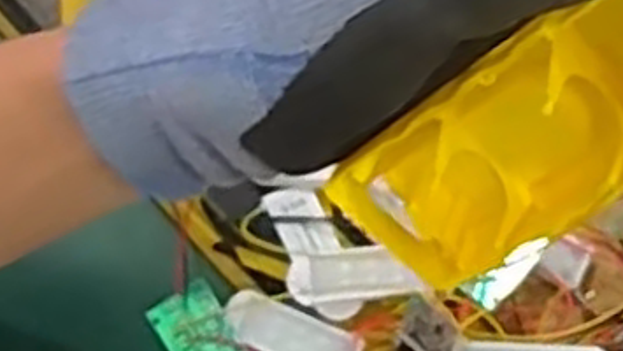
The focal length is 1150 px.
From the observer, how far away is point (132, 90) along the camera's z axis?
0.260 m

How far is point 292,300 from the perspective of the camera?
43.8cm

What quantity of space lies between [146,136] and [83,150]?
2.9 cm

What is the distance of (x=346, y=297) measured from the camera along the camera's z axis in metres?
0.437

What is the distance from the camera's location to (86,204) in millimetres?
320

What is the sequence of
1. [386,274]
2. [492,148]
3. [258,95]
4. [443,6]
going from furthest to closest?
[386,274]
[492,148]
[258,95]
[443,6]

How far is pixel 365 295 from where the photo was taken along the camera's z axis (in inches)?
17.11

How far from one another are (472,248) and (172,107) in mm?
81

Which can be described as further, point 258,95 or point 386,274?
point 386,274

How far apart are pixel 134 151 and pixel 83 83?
0.022 m

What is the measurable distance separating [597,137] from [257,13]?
3.20 inches

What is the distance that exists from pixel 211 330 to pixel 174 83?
0.704ft

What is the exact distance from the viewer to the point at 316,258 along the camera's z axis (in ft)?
1.443

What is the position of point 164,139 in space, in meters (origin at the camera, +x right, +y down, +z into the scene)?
(-0.034, -0.008, 0.270)

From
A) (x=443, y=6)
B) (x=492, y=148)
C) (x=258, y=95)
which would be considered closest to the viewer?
(x=443, y=6)

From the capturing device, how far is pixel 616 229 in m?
0.445

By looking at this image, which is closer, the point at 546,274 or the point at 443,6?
the point at 443,6

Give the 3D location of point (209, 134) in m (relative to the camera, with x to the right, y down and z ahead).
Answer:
(-0.023, -0.009, 0.256)

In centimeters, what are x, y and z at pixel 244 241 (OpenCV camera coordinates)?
(-2.6, 2.6, 44.6)

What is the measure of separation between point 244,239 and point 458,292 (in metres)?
0.085

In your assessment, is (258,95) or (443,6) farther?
(258,95)

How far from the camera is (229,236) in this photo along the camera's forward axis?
1.477ft

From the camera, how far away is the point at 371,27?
0.706ft
